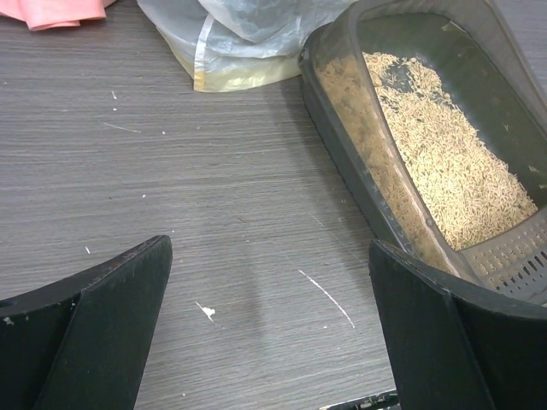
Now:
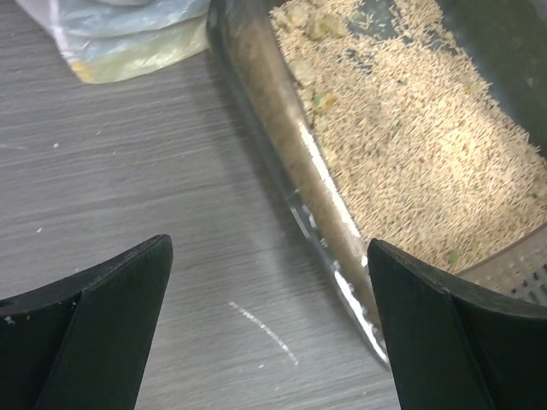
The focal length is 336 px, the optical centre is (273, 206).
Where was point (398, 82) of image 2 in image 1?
[418, 120]
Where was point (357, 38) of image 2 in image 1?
[387, 89]
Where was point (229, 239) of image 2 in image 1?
[298, 219]
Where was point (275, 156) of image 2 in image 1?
[350, 147]
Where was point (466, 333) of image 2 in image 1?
on the gripper
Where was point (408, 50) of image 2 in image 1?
[421, 101]
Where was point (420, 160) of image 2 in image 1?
[440, 170]
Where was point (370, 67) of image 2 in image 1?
[397, 109]
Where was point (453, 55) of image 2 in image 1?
[451, 108]
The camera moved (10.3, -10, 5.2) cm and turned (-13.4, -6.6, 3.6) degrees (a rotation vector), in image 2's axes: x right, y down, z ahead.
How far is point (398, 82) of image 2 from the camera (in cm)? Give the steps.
Same point in image 1: (418, 120)
Lens distortion: small
Corrected for the turn = (418, 120) rotated by (13.4, 6.6, -3.6) degrees = (475, 8)
Shift in x = 475 - 398 = 77 px
Pixels from centre = 475 - 273 = 202 px
Depth = (focal length · move right - pixels from centre · move ahead) / shift = (336 · 10.3 - 202 · 5.2) / 77 = (3460.8 - 1050.4) / 77 = 2410.4 / 77 = 31.3 cm
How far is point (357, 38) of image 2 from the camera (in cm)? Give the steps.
Same point in image 1: (387, 89)
Lens distortion: small
Corrected for the turn = (387, 89) rotated by (13.4, 6.6, -3.6) degrees = (438, -28)
Shift in x = 438 - 357 = 81 px
Pixels from centre = 438 - 273 = 165 px
Depth = (focal length · move right - pixels from centre · move ahead) / shift = (336 · 10.3 - 165 · 5.2) / 81 = (3460.8 - 858) / 81 = 2602.8 / 81 = 32.1 cm
